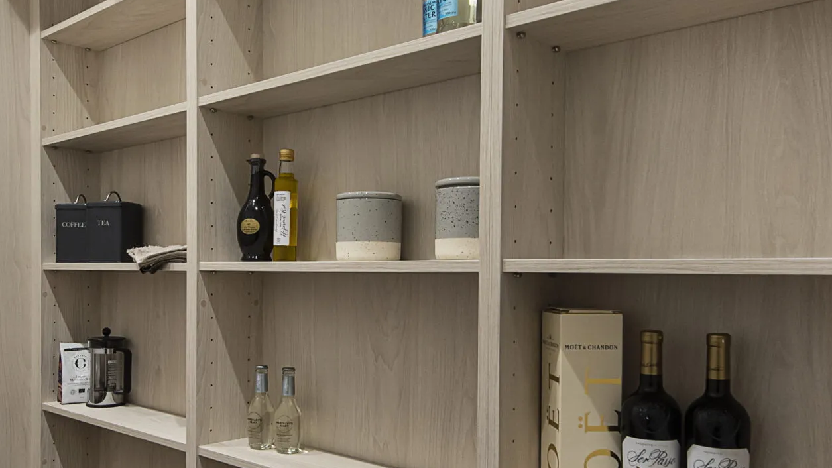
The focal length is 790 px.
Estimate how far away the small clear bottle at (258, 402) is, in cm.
182.5
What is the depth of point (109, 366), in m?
2.361
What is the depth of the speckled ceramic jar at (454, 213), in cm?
137.7
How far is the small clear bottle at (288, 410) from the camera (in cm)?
175.7
